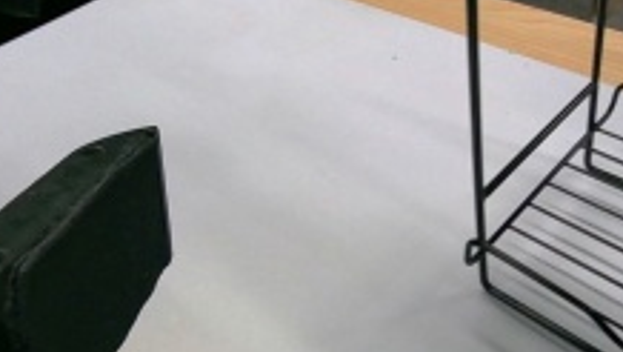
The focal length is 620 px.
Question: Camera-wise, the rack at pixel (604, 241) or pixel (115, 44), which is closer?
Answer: rack at pixel (604, 241)

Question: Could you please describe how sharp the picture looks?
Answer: The picture looks rather soft and grainy, without much fine detail.

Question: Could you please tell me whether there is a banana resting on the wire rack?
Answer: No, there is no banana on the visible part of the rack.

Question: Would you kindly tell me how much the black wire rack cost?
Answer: I'm sorry, but I can't tell the rack's price from this photo.

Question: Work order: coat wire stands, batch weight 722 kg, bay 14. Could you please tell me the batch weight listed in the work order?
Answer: The batch weight listed in the work order is 722 kg.

